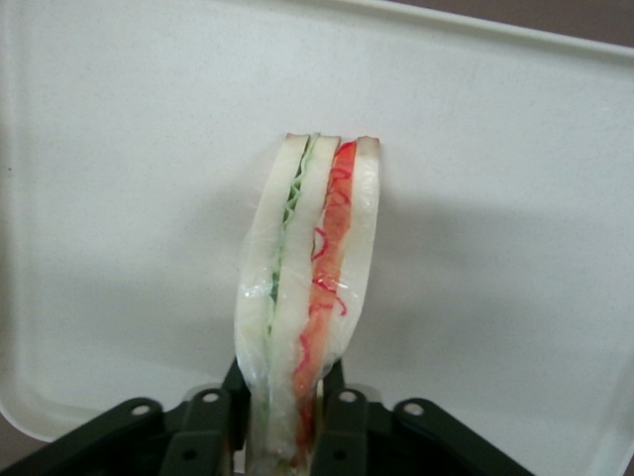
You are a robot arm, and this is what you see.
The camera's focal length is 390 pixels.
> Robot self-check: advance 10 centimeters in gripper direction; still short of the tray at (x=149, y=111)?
no
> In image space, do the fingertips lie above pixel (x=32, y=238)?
no
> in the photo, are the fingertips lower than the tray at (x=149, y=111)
yes
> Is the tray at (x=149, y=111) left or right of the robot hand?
left
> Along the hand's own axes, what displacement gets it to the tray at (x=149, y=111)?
7.2 centimeters left, then 11.1 centimeters up, then 4.5 centimeters forward
